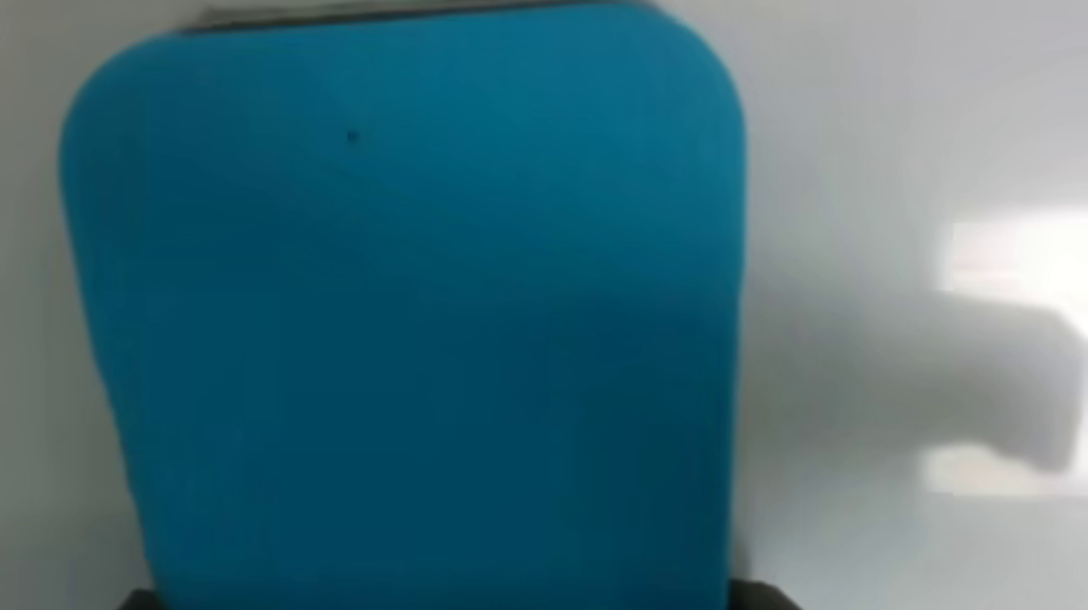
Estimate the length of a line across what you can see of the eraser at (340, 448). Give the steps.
Actual size ≈ 5.3 cm
Edges: (123, 448), (733, 448)
Size in the image = 733 - 123 = 610 px
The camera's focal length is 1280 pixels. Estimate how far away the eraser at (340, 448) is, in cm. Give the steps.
Depth = focal length · actual size / size in the image = 1280 · 5.3 / 610 = 11.1 cm
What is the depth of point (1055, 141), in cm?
10.9
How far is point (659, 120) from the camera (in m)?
0.10
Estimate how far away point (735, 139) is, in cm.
10.2
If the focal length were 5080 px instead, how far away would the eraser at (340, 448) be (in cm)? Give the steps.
Depth = focal length · actual size / size in the image = 5080 · 5.3 / 610 = 44.1 cm
